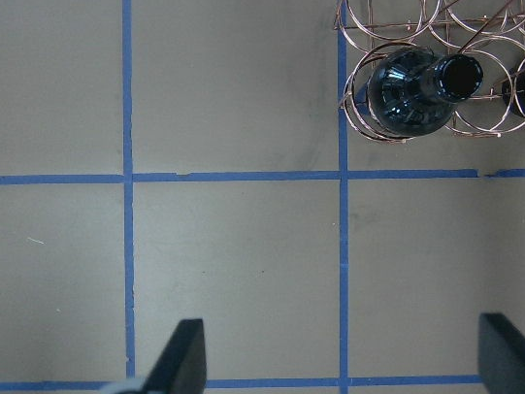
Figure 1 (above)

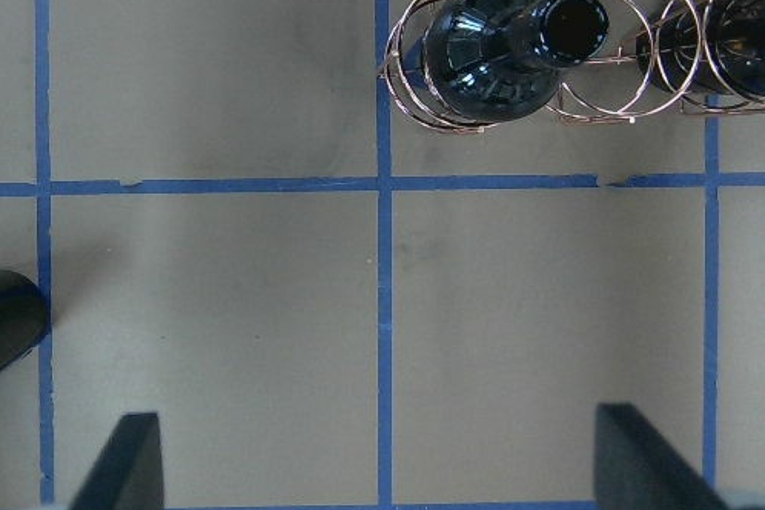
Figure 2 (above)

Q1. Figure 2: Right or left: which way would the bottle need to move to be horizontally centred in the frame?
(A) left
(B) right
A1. A

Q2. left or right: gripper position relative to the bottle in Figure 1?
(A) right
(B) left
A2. B

